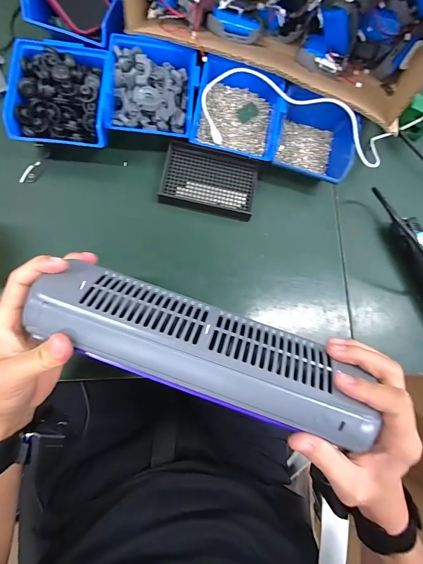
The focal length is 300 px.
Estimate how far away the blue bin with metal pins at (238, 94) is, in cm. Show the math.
Edge pixels: (244, 64), (222, 151)
Physical span: about 12.9 cm
Apparent span = sqrt((244 - 222)^2 + (151 - 64)^2) = 90 px
Distance from the camera = focal length * physical span / apparent span = 300 * 12.9 / 90 = 43.0 cm
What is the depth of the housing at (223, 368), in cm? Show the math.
Edge pixels: (29, 292), (381, 415)
Physical span: about 31.9 cm
Apparent span = sqrt((381 - 29)^2 + (415 - 292)^2) = 373 px
Distance from the camera = focal length * physical span / apparent span = 300 * 31.9 / 373 = 25.7 cm
